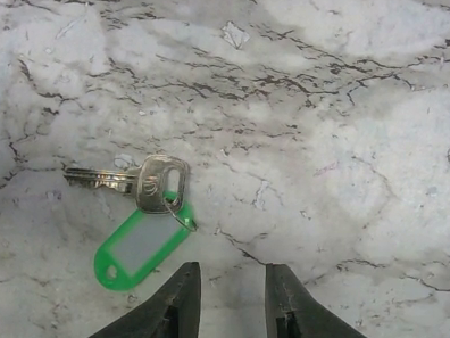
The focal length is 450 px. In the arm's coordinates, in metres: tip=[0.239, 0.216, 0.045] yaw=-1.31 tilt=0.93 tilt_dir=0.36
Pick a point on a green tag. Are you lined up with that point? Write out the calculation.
Green tag: pixel (146, 238)
Where the gripper would land if lowered vertically: (244, 265)
Gap right in the picture ≈ -0.041 m
Gap up in the picture ≈ 0.011 m
Picture right, in the arm's axes = (cos(yaw), sin(yaw)) = (cos(-1.31), sin(-1.31)) = (0.258, -0.966)
Picture up, in the arm's axes = (-sin(yaw), cos(yaw)) = (0.966, 0.258)
Move = gap right * picture right + gap up * picture up = -0.041 * (0.258, -0.966) + 0.011 * (0.966, 0.258) = (0.000, 0.042) m
New position = tip + move = (0.239, 0.216) + (0.000, 0.042) = (0.239, 0.258) m
Length of the move = sqrt(0.000^2 + 0.042^2) = 0.042 m
Lined up (within 0.02 m)? 0.042 >= 0.02, so no
